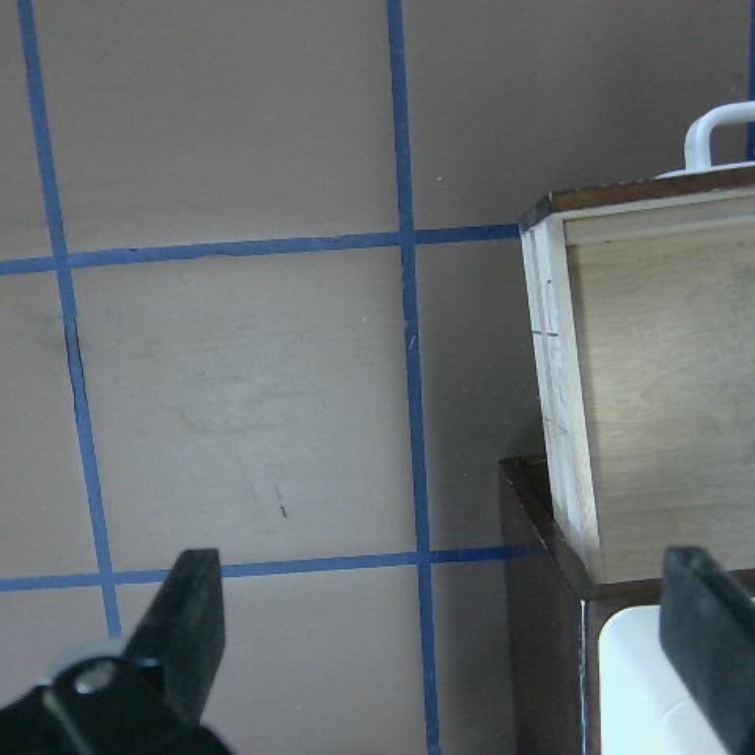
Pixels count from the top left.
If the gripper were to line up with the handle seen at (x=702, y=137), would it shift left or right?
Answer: Right!
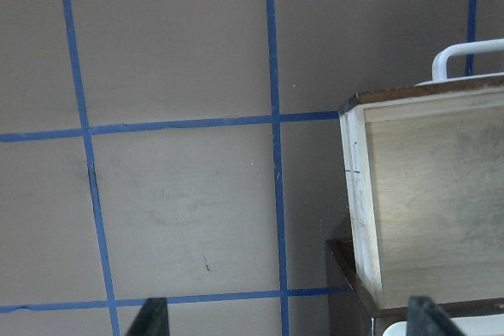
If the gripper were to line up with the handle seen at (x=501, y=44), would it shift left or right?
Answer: Right!
